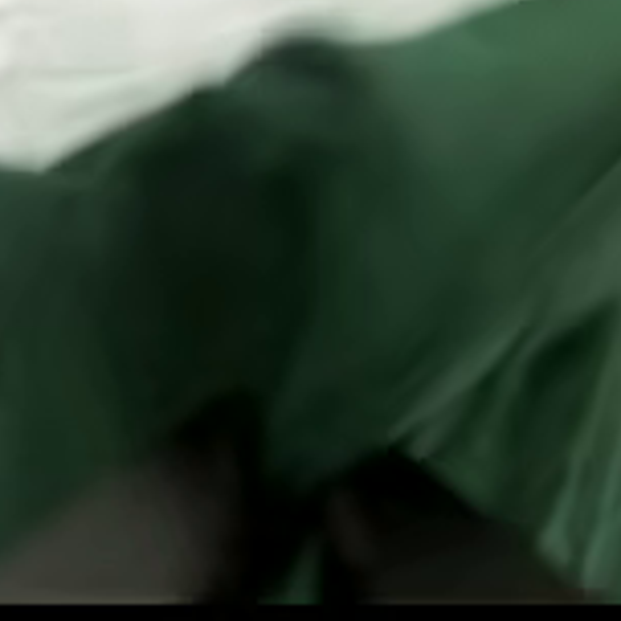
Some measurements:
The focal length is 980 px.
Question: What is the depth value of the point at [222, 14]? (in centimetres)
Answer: ~27 cm

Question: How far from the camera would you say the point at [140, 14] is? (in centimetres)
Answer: ~26 cm

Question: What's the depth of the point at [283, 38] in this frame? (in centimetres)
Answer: ~29 cm

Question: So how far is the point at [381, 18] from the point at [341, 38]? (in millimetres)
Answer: ~18 mm

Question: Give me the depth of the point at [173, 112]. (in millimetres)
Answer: ~267 mm

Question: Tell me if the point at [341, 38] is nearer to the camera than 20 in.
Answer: yep

